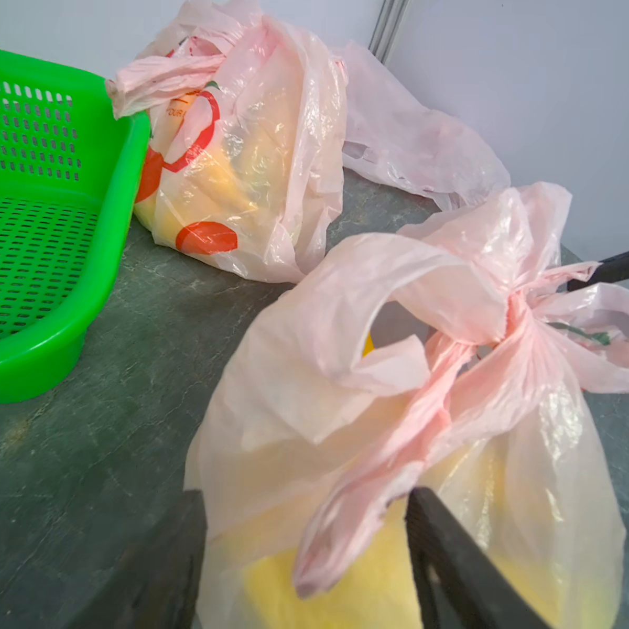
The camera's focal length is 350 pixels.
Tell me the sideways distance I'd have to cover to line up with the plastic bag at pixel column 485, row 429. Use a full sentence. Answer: Centering the tool tip on the plastic bag at pixel column 485, row 429 calls for a sideways translation of 6.3 cm right.
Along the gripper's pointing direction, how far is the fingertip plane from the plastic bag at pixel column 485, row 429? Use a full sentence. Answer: The approach-axis offset between the TCP and the plastic bag at pixel column 485, row 429 is 2.8 cm.
